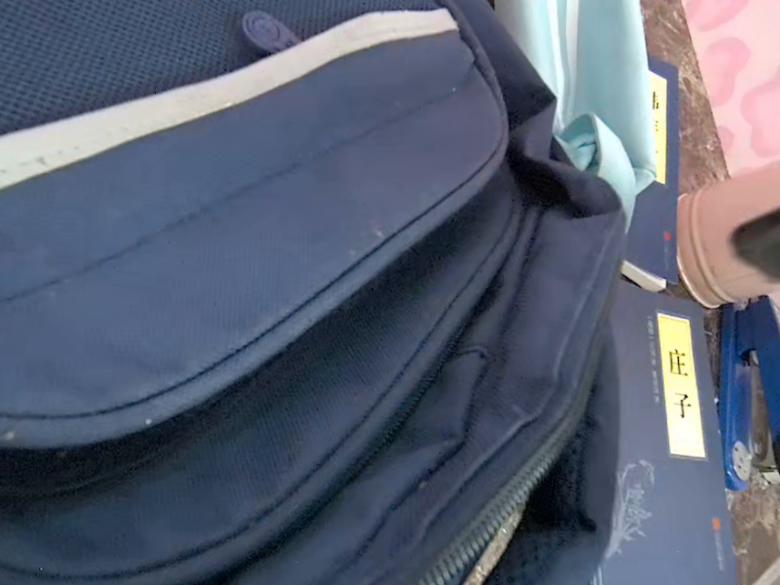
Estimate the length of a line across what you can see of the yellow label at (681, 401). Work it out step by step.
Physical span ≈ 9.5 cm
Edges: (675, 315), (686, 456)
Apparent span = sqrt((686 - 675)^2 + (456 - 315)^2) = 141 px
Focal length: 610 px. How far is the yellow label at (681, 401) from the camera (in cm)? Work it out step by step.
Depth = focal length * physical span / apparent span = 610 * 9.5 / 141 = 41.1 cm
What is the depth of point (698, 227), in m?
0.483
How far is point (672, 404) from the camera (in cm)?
42.4
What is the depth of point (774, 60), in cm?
60.1
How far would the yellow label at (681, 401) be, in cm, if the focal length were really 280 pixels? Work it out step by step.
Depth = focal length * physical span / apparent span = 280 * 9.5 / 141 = 18.9 cm
